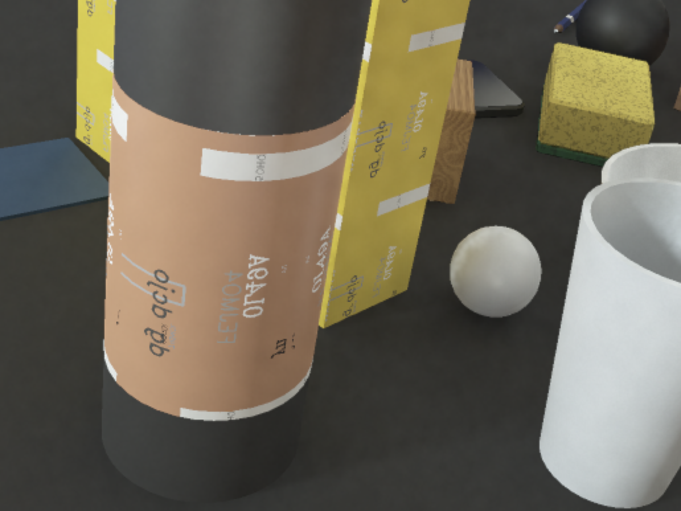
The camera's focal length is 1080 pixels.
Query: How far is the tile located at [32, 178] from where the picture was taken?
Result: About 21.8 inches.
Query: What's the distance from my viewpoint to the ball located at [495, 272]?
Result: 19.1 inches, roughly.
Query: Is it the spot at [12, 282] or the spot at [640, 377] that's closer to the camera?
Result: I'd say the spot at [640, 377].
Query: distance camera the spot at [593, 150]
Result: That's 25.9 inches.
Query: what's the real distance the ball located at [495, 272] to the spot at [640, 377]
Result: Just about 4.7 inches.
